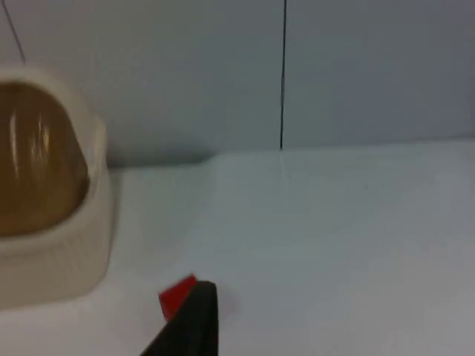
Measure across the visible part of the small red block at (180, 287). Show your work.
Real span: about 5.1 cm
Edge pixels: (162, 309), (191, 274)
Span in pixels = sqrt((191 - 162)^2 + (309 - 274)^2) = 45 px
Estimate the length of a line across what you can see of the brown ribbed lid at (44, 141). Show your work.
Real span: about 16.1 cm
Edge pixels: (44, 91), (44, 228)
Span in pixels = 228 - 91 = 137 px
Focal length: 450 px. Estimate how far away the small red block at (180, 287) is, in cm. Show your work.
Depth = focal length * real span / span in pixels = 450 * 5.1 / 45 = 51.0 cm
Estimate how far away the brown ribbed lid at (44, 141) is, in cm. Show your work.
Depth = focal length * real span / span in pixels = 450 * 16.1 / 137 = 52.9 cm
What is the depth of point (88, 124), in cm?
59.5
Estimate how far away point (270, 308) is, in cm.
54.7
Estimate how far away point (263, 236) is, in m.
0.642
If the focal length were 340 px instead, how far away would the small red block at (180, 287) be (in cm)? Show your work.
Depth = focal length * real span / span in pixels = 340 * 5.1 / 45 = 38.5 cm
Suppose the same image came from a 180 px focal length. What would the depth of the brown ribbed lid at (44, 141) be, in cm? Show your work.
Depth = focal length * real span / span in pixels = 180 * 16.1 / 137 = 21.2 cm
